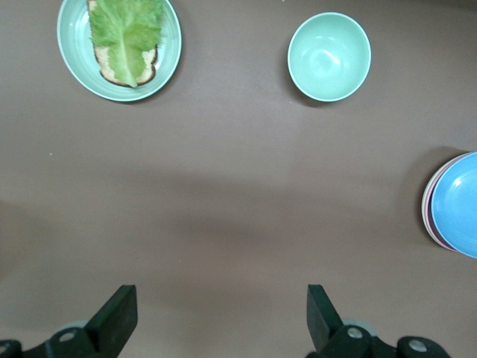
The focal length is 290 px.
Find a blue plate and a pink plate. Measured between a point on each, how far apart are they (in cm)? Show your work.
Blue plate: at (457, 206), depth ≈ 54.9 cm
Pink plate: at (428, 218), depth ≈ 53.9 cm
Offset in the image plane ≈ 6.8 cm
Depth offset = 54.9 − 53.9 = 1.0 cm
Total distance = √(offset in the image plane² + depth offset²) = √(6.8² + 1.0²) = 6.9 cm
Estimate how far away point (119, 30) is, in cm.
46.2
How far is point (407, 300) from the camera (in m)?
0.600
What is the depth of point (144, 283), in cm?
57.6
